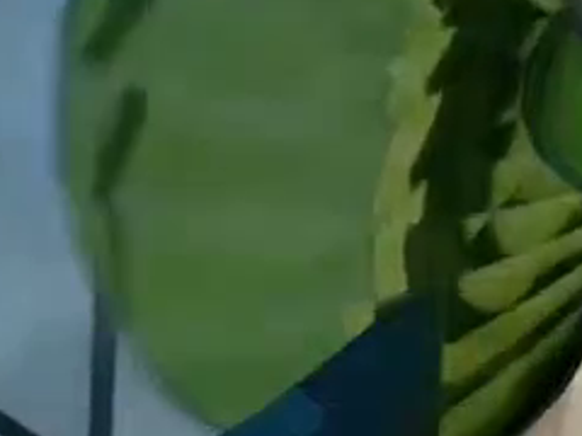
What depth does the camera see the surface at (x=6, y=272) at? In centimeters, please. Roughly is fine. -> 191
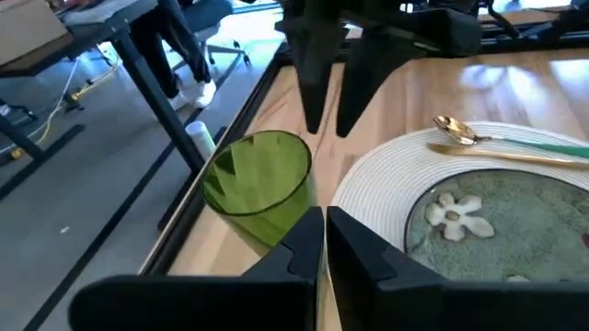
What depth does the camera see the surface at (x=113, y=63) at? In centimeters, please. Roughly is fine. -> 344
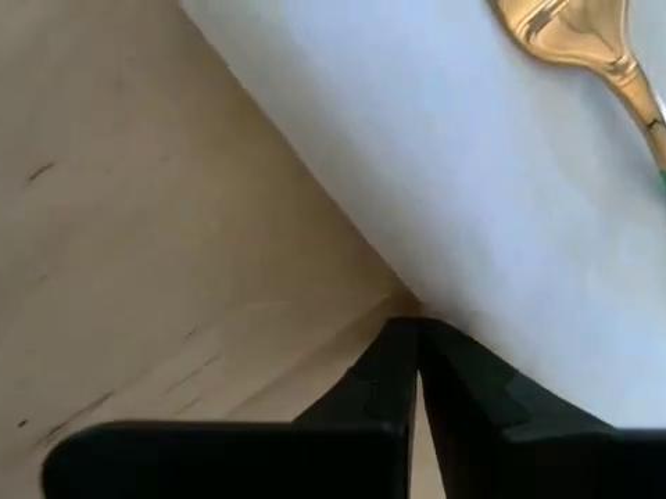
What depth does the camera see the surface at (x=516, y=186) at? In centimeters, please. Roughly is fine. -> 10
